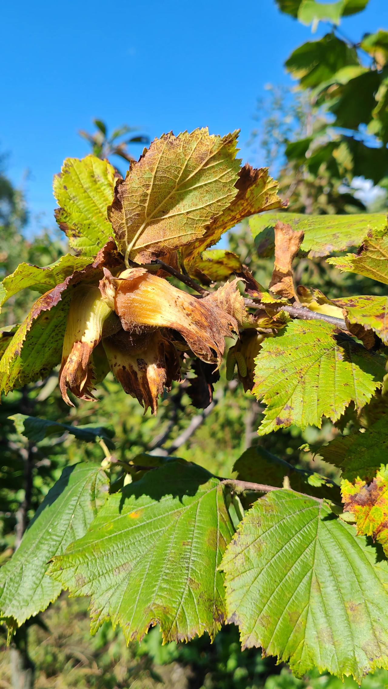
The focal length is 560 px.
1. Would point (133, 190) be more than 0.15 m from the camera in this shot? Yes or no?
Yes.
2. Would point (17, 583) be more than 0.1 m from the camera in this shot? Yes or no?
Yes.
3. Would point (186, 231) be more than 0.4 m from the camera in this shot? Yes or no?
No.
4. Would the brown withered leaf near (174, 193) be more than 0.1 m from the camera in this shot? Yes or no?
Yes.
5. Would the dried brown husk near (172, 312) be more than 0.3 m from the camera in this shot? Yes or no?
No.
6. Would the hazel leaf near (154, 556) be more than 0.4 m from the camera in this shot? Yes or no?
No.
